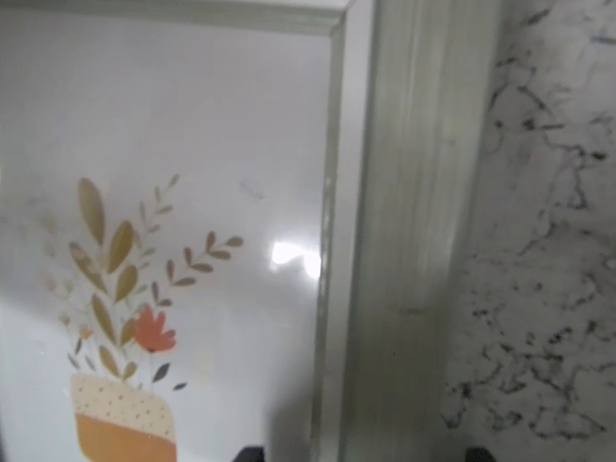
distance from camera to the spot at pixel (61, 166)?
107 millimetres
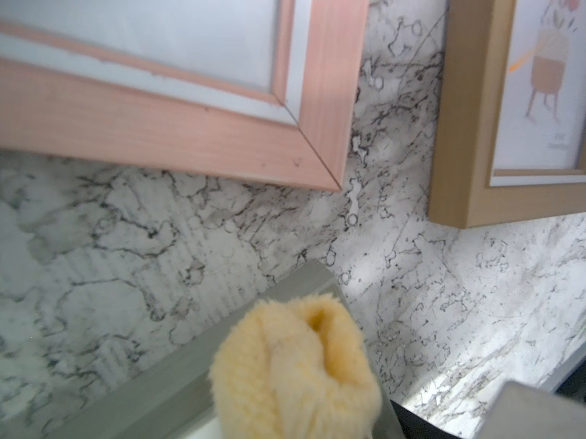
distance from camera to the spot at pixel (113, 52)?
63 millimetres
